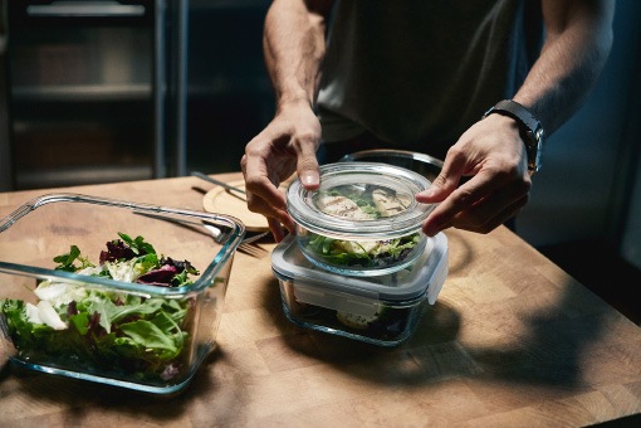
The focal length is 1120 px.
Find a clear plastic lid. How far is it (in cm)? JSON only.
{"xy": [365, 286], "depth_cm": 96.6}
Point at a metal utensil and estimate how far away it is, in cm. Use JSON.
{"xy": [216, 233], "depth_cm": 109.8}
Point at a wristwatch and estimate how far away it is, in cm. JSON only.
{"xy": [525, 130], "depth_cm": 109.6}
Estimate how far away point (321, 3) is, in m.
1.451
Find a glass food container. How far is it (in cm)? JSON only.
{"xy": [360, 295], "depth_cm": 97.1}
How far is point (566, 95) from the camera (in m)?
1.203
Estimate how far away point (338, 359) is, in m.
0.988
